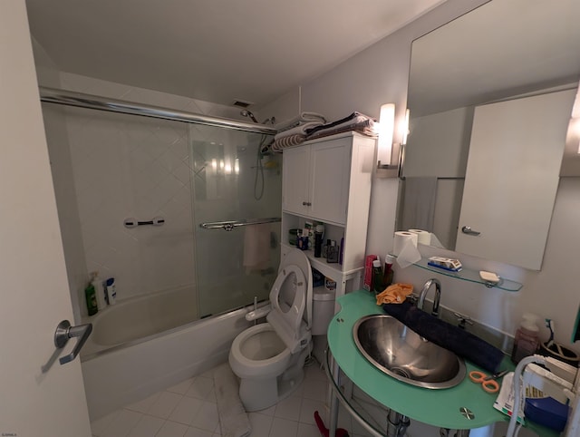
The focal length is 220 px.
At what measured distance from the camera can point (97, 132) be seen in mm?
1787

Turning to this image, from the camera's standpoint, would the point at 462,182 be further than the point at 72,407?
Yes

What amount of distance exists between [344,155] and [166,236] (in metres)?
1.90

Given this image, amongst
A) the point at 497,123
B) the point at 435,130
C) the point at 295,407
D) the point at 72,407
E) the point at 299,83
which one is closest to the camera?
the point at 72,407

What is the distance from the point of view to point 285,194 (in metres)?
1.71

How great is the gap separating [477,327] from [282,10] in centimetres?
167

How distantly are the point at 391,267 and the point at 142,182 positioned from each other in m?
2.18

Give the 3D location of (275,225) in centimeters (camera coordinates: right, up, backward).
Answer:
(-13, -6, -206)

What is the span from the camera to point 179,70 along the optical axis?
1.58m

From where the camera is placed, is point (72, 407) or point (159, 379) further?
point (159, 379)

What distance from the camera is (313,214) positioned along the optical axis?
1.43m

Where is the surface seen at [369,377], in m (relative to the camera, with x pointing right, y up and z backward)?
(0.27, -0.55, -0.75)

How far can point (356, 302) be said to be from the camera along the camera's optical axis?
1.20m

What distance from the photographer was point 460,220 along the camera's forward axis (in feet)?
3.16

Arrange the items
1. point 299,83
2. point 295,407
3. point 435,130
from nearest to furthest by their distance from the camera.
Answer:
1. point 435,130
2. point 295,407
3. point 299,83

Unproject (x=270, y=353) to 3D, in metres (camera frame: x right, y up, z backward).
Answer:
(-0.14, -0.98, -1.58)

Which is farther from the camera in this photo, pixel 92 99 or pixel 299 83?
pixel 299 83

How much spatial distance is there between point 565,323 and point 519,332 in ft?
0.42

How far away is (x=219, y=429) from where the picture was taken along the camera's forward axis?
129cm

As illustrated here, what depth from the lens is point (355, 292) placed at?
4.28ft

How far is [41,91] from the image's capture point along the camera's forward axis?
43.7 inches

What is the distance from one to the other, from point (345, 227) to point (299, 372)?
1.21 metres

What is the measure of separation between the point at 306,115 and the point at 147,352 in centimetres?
193
